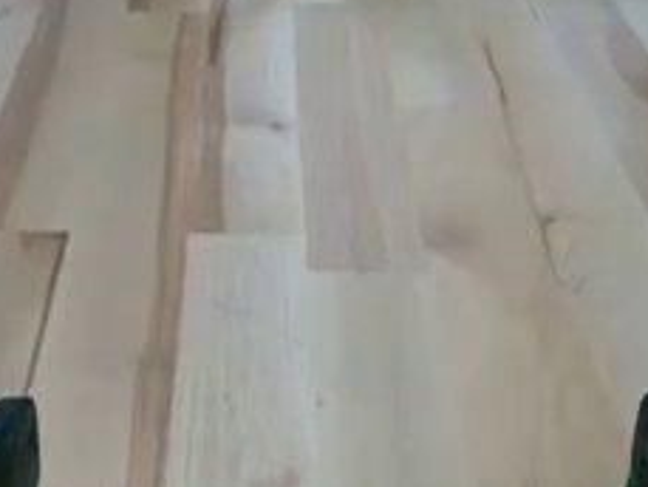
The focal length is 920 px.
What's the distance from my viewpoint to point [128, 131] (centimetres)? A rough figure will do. approx. 39 cm
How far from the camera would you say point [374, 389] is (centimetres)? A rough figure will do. approx. 28 cm
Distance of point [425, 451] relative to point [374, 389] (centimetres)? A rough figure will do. approx. 3 cm
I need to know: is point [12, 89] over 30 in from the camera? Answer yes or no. no
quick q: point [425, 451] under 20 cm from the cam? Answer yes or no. no
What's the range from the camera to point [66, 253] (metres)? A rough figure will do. approx. 0.32 m
